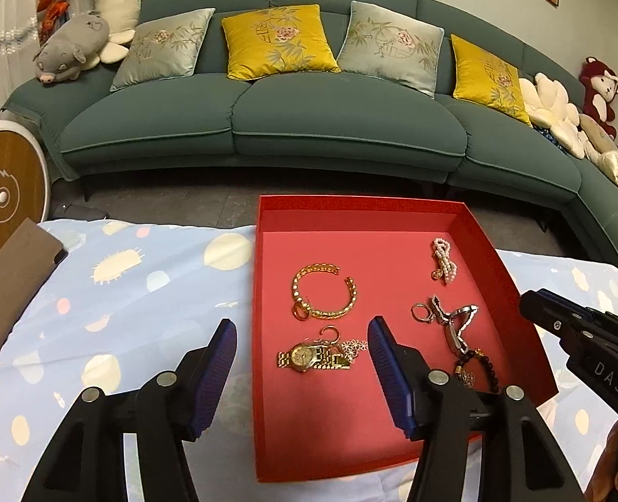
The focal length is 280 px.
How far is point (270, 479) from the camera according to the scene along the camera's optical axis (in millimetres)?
106

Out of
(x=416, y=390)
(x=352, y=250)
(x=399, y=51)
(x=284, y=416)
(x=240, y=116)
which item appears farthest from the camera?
(x=399, y=51)

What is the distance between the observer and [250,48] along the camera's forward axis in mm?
811

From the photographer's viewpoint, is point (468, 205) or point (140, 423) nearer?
point (140, 423)

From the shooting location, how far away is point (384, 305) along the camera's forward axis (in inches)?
9.75

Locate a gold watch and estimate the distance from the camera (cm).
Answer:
[308, 355], 19.8 cm

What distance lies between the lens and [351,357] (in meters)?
0.21

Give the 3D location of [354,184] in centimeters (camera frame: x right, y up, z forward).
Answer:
(17.9, 26.5, 106.5)

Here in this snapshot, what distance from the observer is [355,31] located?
86.0 cm

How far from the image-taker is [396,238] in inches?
12.14

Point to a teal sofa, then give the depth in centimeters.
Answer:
[302, 126], 68.2 centimeters

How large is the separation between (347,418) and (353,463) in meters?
0.04

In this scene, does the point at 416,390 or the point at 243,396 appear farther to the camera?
the point at 243,396

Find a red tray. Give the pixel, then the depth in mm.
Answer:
(486, 270), 253 mm

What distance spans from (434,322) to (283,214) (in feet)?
0.61

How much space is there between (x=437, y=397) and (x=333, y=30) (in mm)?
1293

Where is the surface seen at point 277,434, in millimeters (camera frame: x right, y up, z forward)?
(-22, -130, 164)

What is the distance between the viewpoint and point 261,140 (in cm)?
70.7

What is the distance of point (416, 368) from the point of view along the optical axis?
0.268ft

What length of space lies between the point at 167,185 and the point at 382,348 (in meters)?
1.13
